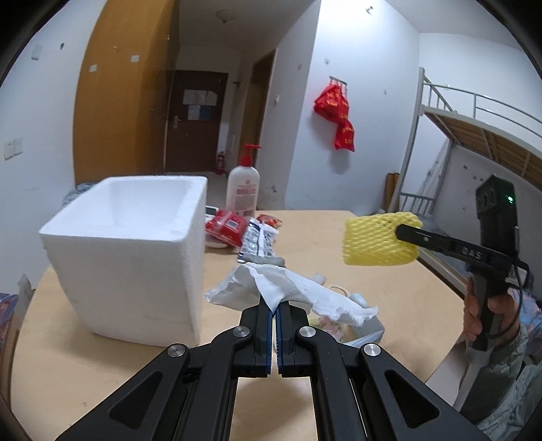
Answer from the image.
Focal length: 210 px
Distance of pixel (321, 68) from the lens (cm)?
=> About 129.4 centimetres.
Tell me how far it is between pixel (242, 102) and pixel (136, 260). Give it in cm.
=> About 342.7 centimetres, straight-line.
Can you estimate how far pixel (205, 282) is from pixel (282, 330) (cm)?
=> Estimated: 27.9 centimetres.
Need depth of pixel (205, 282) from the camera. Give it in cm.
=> I'd estimate 33.1 centimetres.
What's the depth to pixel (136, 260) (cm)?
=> It's 14.1 centimetres away.
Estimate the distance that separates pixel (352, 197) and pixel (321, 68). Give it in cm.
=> Just about 137.2 centimetres.
